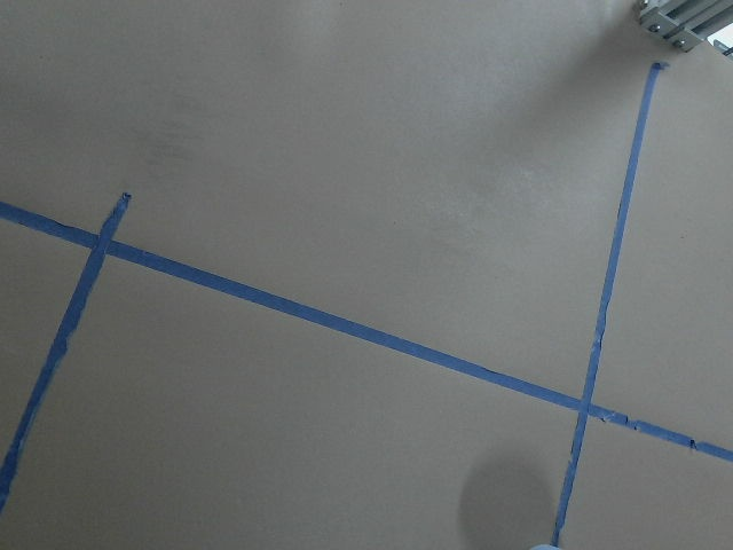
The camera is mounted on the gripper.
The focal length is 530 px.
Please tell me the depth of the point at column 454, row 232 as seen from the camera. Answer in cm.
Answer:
43.7
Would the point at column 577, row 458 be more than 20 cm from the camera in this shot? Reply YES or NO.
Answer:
YES
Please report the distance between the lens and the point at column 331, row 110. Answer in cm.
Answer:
41.4
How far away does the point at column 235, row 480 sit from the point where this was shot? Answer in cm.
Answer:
36.4
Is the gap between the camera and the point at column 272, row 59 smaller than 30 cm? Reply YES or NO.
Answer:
NO
